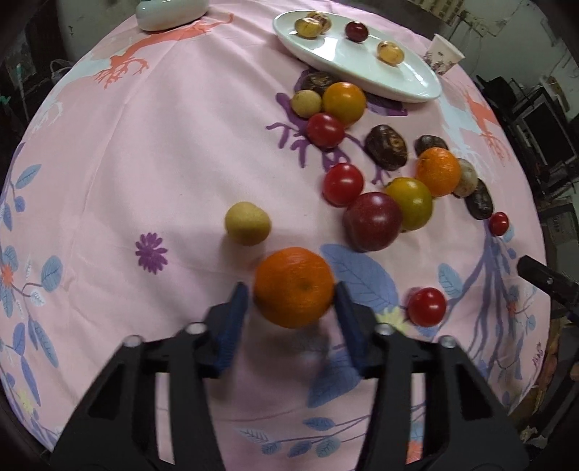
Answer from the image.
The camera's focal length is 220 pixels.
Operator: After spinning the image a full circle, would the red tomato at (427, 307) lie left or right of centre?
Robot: right
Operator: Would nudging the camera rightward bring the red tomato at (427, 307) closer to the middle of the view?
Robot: yes
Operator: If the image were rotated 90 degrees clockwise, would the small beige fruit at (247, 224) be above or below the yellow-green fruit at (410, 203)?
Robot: above
